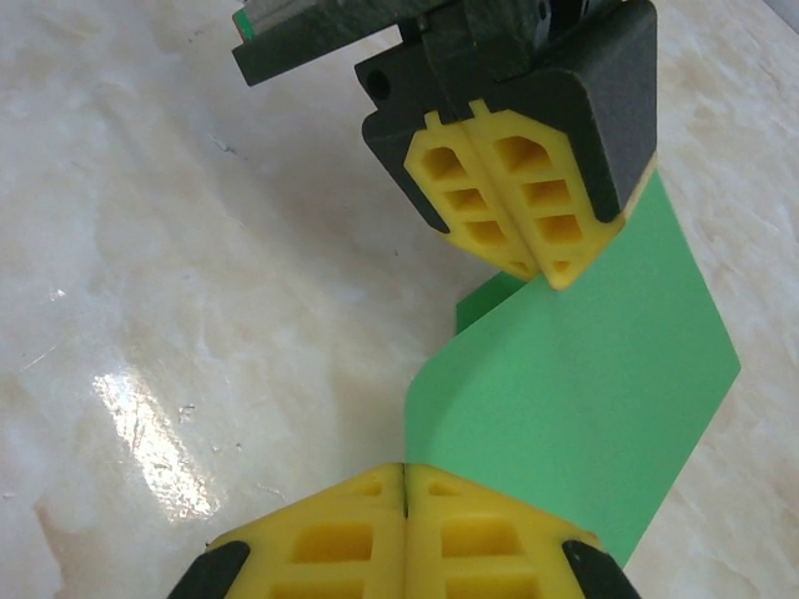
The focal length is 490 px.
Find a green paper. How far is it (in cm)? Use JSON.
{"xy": [601, 377], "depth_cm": 14.9}
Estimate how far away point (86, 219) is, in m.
0.146
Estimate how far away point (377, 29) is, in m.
0.090
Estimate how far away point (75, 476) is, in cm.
11.7
